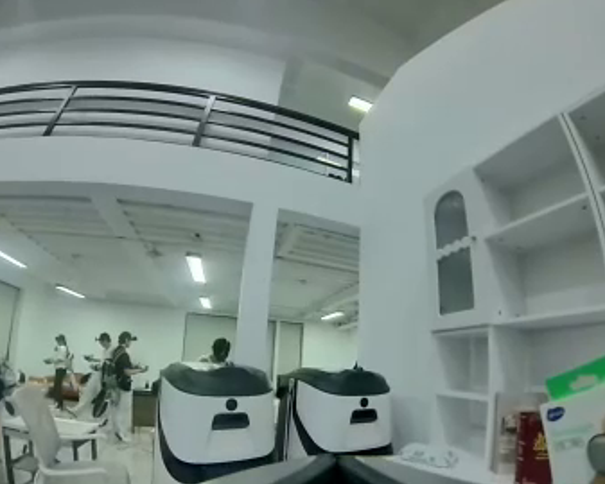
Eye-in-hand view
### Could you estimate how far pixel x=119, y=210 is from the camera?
2.85 metres.

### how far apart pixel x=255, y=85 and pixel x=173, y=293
3.34 metres.

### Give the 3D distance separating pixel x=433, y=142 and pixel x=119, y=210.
3.07 metres.

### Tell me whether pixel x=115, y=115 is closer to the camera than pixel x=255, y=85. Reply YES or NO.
YES.

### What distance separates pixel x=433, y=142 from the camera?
1.69 metres.

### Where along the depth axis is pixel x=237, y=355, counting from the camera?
1.82 metres.

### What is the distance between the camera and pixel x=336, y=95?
4.30 metres.

